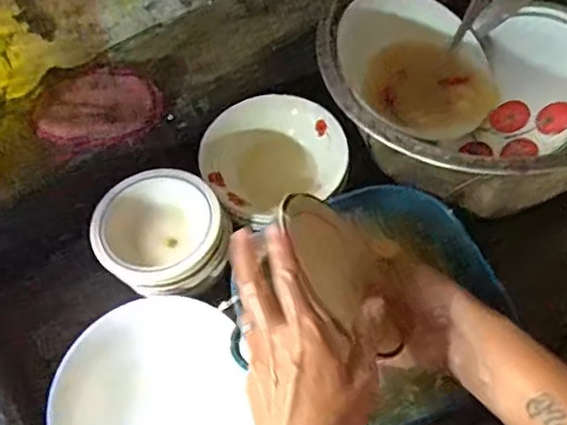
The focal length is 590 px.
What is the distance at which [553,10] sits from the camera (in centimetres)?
59.8

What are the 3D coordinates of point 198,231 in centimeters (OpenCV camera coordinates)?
(-7.9, 1.7, 55.0)

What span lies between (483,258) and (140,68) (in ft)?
1.219

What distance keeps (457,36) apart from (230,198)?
0.975 feet

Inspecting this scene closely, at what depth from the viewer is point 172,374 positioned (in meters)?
0.529

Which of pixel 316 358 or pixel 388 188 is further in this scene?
pixel 388 188

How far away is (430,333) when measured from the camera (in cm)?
44.7

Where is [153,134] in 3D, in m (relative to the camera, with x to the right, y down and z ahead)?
(-0.125, -0.076, 0.573)

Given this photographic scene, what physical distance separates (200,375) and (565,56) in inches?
18.18

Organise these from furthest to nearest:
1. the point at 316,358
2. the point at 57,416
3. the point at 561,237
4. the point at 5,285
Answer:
1. the point at 561,237
2. the point at 5,285
3. the point at 57,416
4. the point at 316,358

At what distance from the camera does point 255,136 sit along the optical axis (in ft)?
2.034

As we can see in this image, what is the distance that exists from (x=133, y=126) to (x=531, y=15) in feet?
1.385

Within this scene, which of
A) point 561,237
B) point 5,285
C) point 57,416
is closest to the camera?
point 57,416

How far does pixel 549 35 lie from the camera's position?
23.54 inches

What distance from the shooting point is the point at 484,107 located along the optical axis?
0.608 metres

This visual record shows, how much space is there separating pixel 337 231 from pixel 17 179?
30.0cm

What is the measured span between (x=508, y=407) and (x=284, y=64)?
1.284ft

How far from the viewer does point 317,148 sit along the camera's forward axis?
62.4cm

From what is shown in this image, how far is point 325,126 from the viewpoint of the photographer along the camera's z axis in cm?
62.1

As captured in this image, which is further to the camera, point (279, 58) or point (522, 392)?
point (279, 58)

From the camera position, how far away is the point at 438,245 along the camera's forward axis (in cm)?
54.7

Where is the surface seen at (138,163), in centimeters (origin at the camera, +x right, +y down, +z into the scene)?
(-13.9, -4.7, 57.0)
